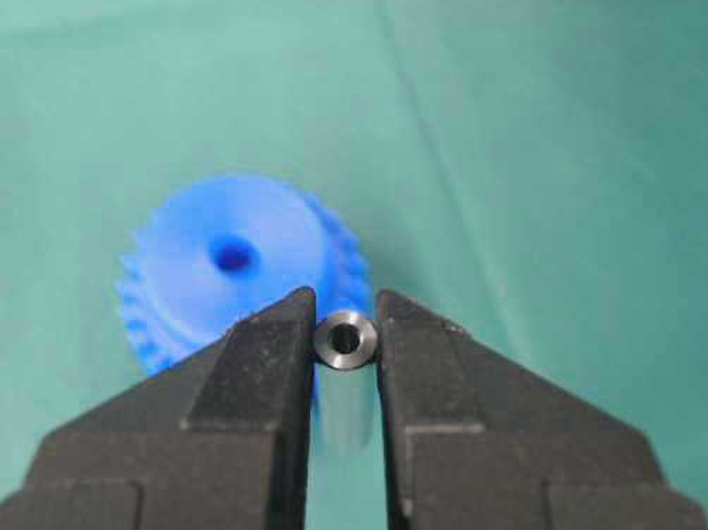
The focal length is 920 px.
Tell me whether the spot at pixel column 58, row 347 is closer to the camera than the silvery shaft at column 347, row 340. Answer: no
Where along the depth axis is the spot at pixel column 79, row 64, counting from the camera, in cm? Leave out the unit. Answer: 38.3
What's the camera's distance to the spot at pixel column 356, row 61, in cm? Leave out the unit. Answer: 38.1
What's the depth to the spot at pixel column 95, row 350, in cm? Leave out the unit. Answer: 31.5
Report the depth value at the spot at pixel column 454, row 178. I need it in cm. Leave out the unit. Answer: 35.0
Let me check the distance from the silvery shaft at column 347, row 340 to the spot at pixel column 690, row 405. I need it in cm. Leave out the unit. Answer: 18.9
